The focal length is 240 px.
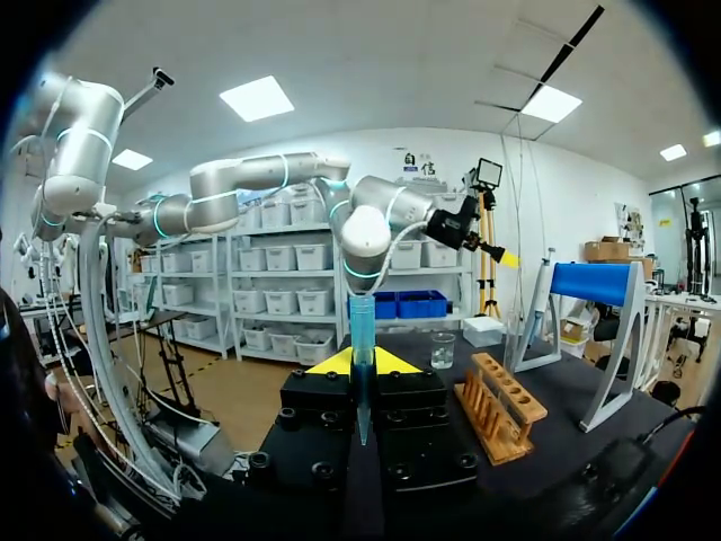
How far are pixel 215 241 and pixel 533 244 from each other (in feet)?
11.987

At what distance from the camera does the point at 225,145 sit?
8.393 feet

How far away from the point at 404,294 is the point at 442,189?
122.5 cm

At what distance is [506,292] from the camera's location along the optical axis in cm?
241.7

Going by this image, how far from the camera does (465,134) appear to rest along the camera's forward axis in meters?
2.455

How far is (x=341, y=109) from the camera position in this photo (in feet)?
7.118

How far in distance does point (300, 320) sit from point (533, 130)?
3542 millimetres

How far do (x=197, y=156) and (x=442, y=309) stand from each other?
3788 mm

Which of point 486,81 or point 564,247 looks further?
point 564,247

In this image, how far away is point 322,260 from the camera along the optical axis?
6.918 ft

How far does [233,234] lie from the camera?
2.181m

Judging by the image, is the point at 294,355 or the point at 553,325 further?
the point at 294,355

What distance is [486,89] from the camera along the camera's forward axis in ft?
5.336

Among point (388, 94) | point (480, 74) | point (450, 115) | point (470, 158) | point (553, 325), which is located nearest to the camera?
point (553, 325)

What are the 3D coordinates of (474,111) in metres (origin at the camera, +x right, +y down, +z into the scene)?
(1.210, -1.682, 2.030)

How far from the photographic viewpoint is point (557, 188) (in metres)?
2.348

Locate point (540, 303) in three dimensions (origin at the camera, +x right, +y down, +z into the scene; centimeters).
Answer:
(38.2, 8.9, 41.1)

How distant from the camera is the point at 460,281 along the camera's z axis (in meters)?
2.373

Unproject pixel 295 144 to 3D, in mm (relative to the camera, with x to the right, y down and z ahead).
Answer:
(-881, -1495, 2653)

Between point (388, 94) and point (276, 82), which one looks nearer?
point (276, 82)

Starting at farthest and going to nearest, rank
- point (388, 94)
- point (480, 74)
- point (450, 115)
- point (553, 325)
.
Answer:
point (450, 115), point (388, 94), point (480, 74), point (553, 325)

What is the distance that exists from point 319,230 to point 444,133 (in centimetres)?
190.7

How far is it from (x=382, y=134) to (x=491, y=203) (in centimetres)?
151.1
